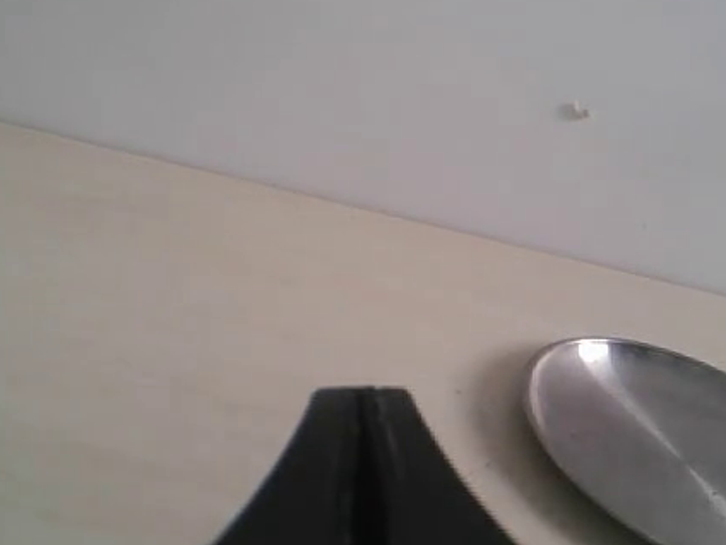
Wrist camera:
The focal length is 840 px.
### how far away is the plate seen at 694,458 from the camera in this shot
51.2 centimetres

### What distance separates pixel 574,239 from the camera?
75.1 centimetres

### Pixel 107,523 nearer to the lens than pixel 5,146? Yes or no?
yes

### At what distance from the camera does pixel 410,156 appear?
71.9 centimetres

### Say whether pixel 406,19 is located less than 120 centimetres from the camera that shot this. Yes or no?
yes

### What's the depth of pixel 117,168 in this frame?
69.8 centimetres

